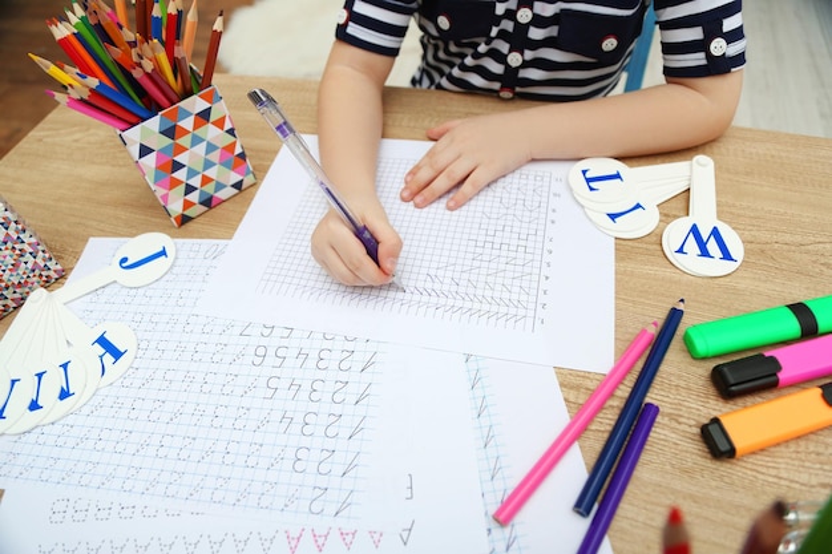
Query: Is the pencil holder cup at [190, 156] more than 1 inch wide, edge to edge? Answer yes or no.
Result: Yes
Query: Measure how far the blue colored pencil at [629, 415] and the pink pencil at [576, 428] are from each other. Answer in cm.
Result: 3.4 centimeters
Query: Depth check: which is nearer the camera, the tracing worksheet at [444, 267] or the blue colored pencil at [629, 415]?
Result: The blue colored pencil
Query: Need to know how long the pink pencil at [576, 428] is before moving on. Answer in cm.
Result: 15.2 centimeters
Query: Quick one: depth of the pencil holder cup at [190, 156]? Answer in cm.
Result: 53.1 centimeters
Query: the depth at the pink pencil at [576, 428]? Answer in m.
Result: 0.412 meters
